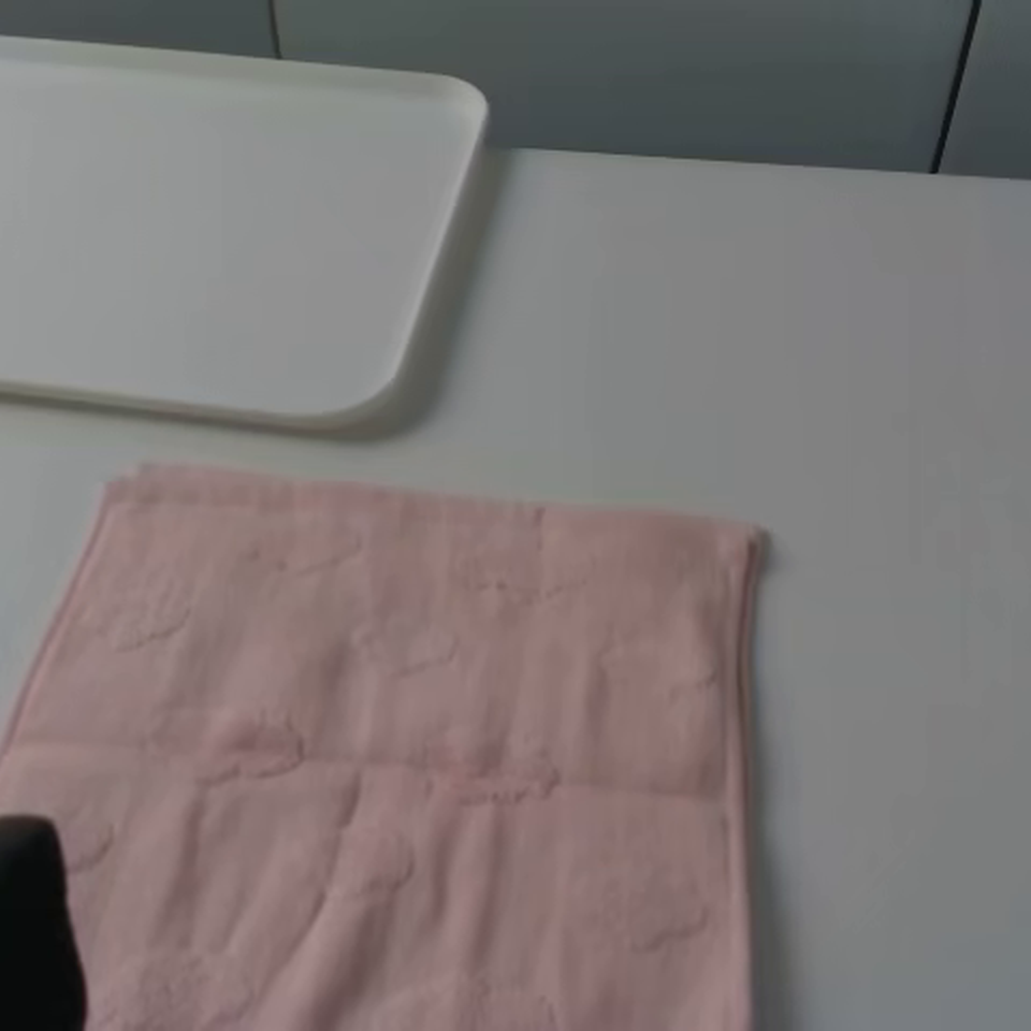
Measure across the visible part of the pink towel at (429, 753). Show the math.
Actual span ≈ 23.8 cm
Edges: (4, 747), (745, 758)
Span in the image = sqrt((745 - 4)^2 + (758 - 747)^2) = 741 px
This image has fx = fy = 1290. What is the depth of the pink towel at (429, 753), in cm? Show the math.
Distance = focal length * actual span / span in the image = 1290 * 23.8 / 741 = 41.4 cm
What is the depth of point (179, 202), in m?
0.625
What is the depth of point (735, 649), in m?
0.444
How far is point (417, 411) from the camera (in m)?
0.528
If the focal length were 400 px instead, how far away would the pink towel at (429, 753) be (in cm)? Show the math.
Distance = focal length * actual span / span in the image = 400 * 23.8 / 741 = 12.8 cm
